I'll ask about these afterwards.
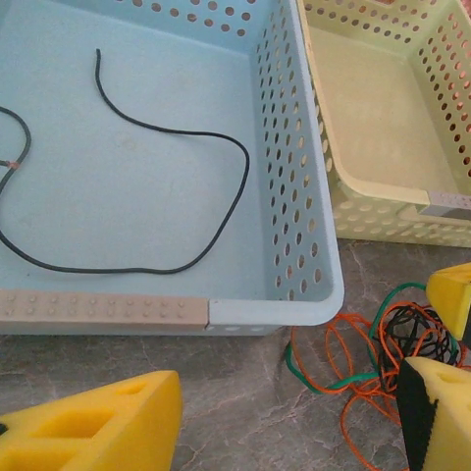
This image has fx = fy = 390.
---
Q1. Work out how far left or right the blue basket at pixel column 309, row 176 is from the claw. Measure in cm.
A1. Roughly 1.1 centimeters to the right.

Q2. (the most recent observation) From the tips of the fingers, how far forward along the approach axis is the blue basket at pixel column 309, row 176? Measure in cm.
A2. 14.7 centimeters ahead.

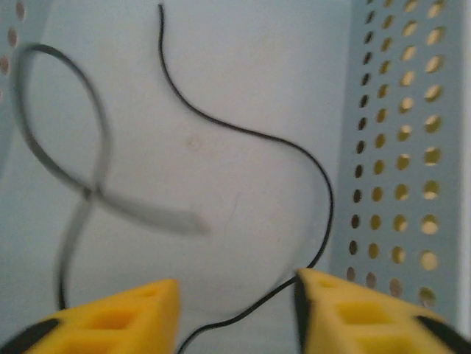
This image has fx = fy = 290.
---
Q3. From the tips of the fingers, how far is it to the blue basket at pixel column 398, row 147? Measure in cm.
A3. 11.0 centimeters, roughly.

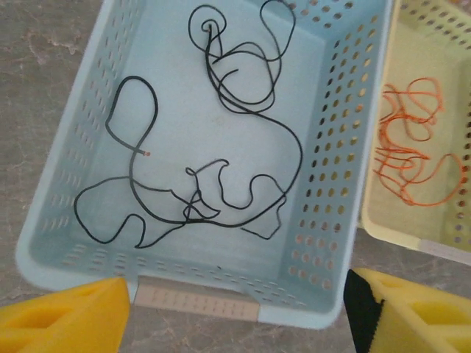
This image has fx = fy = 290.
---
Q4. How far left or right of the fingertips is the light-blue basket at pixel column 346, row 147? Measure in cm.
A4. About 9.4 centimeters to the right.

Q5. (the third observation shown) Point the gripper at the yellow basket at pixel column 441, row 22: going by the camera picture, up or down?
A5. It's up.

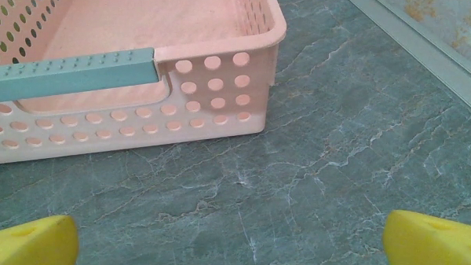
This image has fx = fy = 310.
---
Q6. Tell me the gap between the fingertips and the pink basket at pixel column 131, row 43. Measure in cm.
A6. roughly 23.9 centimeters

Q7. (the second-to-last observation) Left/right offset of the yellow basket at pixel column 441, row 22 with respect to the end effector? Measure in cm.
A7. I'd say 25.1 centimeters to the right.

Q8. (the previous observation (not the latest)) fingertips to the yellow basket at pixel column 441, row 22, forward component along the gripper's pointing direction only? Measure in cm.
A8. 33.4 centimeters along the approach axis.

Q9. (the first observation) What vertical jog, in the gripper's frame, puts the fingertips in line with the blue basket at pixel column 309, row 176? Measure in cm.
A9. Nudge it 0.6 centimeters up.

